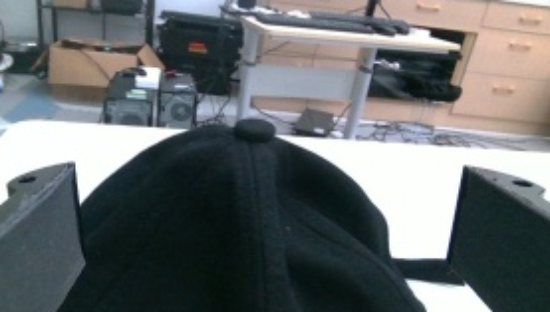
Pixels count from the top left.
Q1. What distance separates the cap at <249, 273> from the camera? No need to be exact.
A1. Maybe 0.14 meters.

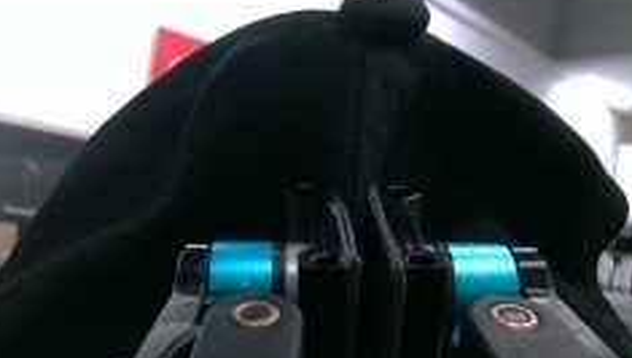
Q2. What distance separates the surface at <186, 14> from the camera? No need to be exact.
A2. Maybe 3.18 meters.

